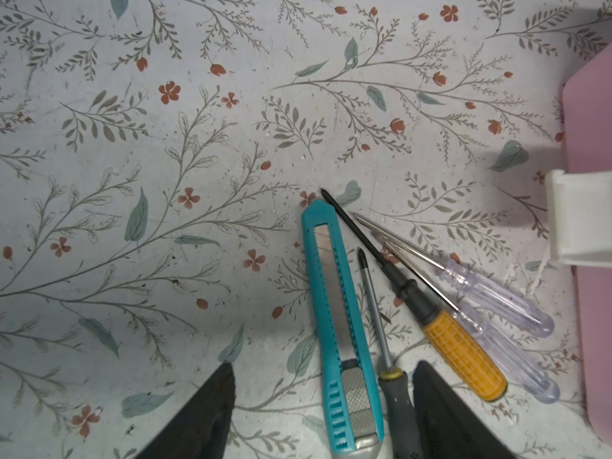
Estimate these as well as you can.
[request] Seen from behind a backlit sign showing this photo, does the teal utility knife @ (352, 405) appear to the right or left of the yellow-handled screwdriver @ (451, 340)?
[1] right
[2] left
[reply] 1
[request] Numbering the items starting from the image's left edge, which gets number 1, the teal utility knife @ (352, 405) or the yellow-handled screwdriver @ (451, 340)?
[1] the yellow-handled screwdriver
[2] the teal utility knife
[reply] 2
